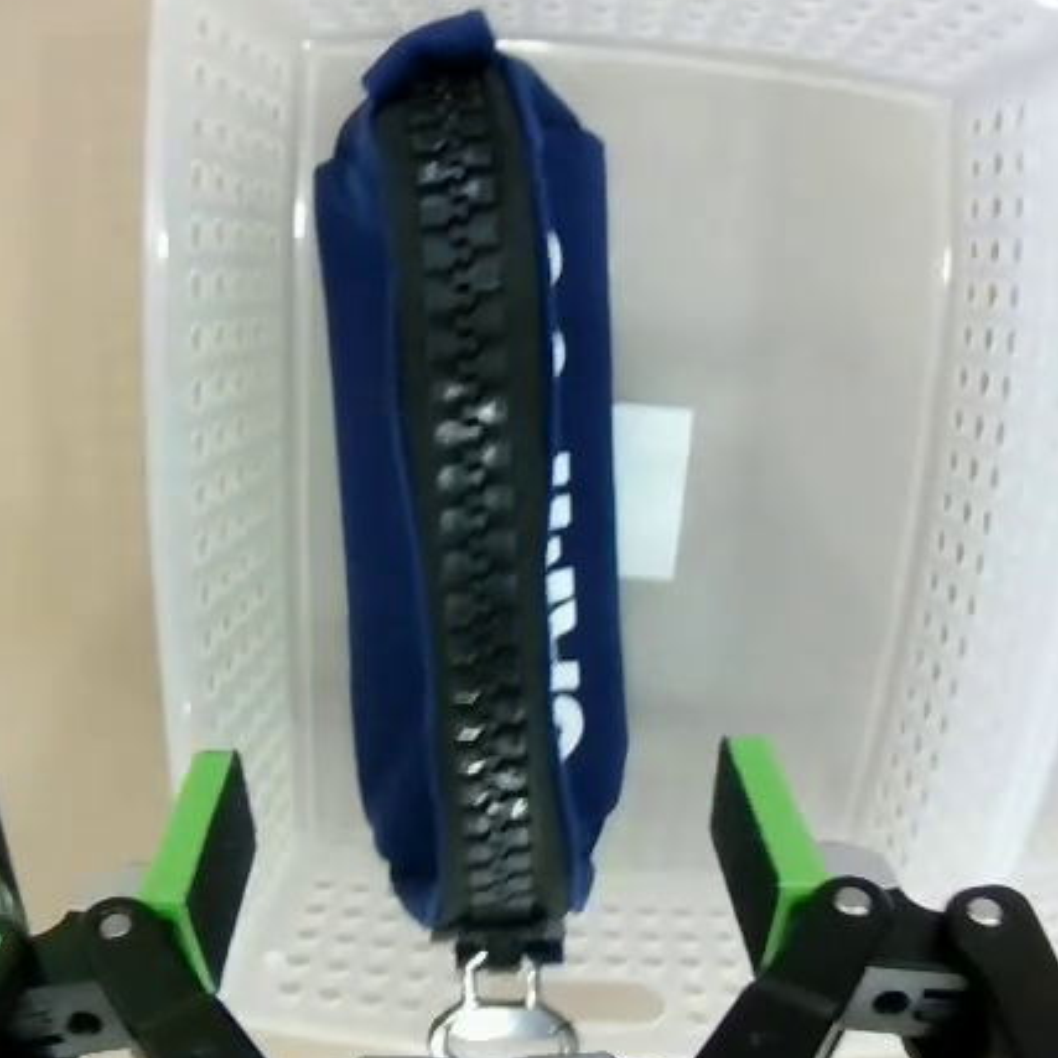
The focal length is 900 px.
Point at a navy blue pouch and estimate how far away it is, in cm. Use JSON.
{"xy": [459, 196], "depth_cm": 15.3}
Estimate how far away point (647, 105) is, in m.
0.23
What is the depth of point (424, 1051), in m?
0.22
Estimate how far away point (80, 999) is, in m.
0.09
